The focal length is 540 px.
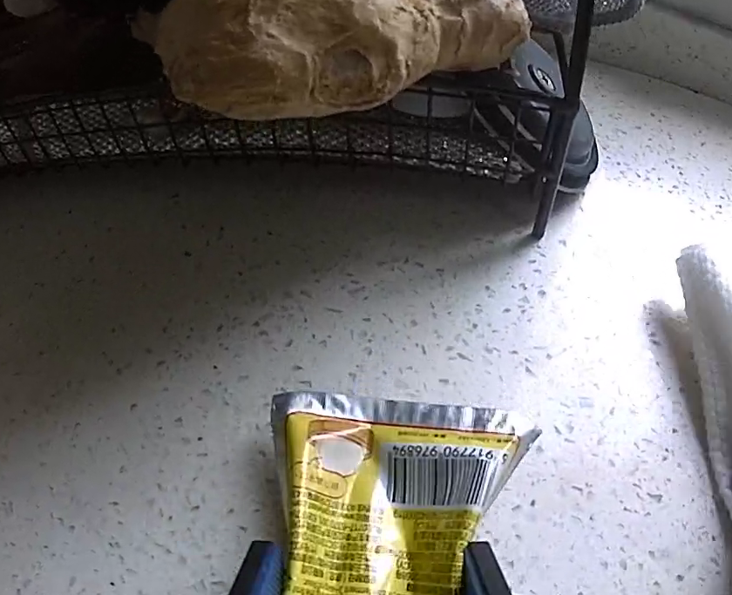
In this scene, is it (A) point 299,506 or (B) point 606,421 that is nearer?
(A) point 299,506

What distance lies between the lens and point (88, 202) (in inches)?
7.11

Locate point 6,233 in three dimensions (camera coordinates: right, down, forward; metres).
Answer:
(-0.140, -0.033, 0.177)

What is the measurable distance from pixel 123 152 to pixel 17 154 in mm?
52

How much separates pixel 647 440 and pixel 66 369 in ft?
0.546

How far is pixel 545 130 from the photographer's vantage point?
0.151m

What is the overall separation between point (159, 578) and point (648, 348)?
14.7 cm

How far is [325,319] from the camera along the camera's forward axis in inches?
5.80

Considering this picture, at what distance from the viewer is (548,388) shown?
0.134 m

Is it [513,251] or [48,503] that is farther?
[513,251]

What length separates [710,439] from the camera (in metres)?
0.123

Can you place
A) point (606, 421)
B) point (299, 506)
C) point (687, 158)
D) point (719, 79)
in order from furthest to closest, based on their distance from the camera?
point (719, 79) → point (687, 158) → point (606, 421) → point (299, 506)

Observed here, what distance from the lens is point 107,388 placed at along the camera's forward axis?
13.8cm

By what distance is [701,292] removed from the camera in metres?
0.140

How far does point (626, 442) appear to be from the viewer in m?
0.125

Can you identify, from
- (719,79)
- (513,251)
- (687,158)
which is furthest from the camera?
(719,79)

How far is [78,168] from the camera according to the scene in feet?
0.632

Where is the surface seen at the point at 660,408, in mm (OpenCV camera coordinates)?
(81, 27, 130)

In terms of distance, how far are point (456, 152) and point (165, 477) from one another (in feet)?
0.418

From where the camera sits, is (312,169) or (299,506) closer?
(299,506)

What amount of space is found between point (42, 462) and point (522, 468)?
5.13 inches

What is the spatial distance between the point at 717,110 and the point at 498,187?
15.2 centimetres

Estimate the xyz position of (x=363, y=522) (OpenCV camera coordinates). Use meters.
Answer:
(0.000, 0.048, 0.107)
